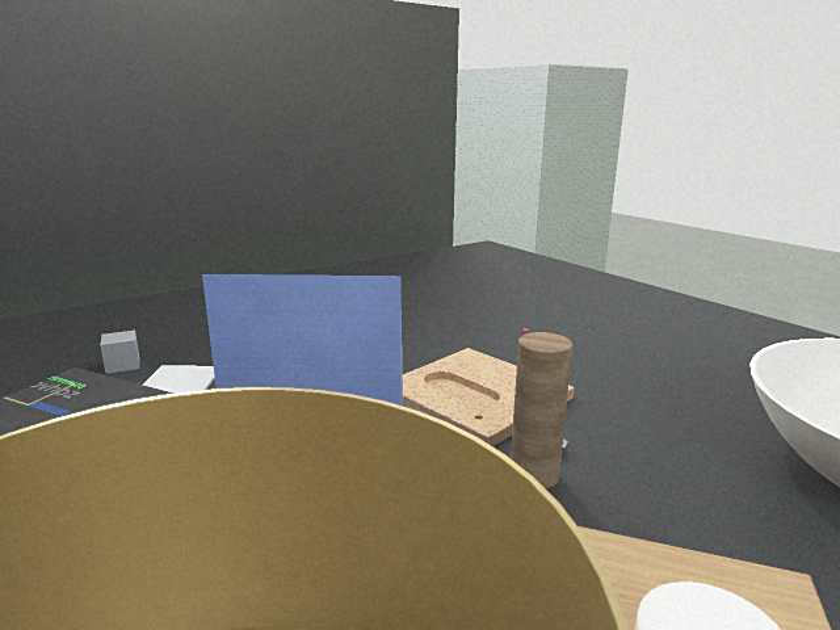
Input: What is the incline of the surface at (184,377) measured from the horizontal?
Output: 0 degrees
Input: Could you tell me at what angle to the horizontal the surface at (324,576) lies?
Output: 72 degrees
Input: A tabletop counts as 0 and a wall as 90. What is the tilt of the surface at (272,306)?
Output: 90 degrees
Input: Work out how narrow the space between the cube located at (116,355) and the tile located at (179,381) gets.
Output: 1.8 centimetres
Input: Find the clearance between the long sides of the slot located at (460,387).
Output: 2.7 centimetres
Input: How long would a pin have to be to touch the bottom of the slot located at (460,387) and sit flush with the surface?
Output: 0.6 centimetres
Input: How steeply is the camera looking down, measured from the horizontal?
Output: 20 degrees
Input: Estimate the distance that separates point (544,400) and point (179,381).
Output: 28.4 centimetres
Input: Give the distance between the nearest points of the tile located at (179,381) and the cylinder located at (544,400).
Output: 23.0 centimetres
